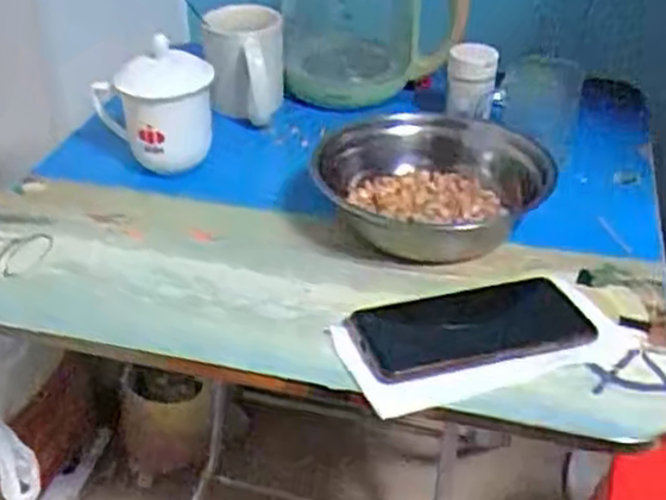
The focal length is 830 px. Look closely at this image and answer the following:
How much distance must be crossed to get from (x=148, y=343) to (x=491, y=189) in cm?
34.0

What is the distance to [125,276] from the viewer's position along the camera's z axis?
0.66 m

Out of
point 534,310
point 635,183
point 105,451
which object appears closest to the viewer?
point 534,310

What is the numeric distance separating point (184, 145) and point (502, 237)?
289mm

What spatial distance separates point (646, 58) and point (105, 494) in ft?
2.65

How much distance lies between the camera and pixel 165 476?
1.06 metres

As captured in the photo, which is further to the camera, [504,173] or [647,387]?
[504,173]

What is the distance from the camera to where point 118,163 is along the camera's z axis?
80.1cm

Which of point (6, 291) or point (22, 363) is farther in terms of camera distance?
point (22, 363)

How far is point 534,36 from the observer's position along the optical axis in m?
0.94

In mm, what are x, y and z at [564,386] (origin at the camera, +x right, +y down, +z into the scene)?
(156, 92, 572)

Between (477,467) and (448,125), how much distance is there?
21.90 inches

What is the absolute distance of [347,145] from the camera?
2.461 feet

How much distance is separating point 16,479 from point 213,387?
271mm

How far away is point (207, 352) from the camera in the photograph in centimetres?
59.3

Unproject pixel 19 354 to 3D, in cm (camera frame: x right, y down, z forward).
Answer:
(-33.3, 11.1, 87.0)

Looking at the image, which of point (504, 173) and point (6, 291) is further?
point (504, 173)

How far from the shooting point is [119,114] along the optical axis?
30.54 inches

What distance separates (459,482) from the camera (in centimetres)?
113.9

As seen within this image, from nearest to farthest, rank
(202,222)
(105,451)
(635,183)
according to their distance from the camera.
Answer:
(202,222) < (635,183) < (105,451)

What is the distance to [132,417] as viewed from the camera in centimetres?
104.9

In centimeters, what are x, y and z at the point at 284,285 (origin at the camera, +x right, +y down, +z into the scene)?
(-3.8, 2.8, 66.0)

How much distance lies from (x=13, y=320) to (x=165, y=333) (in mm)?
119
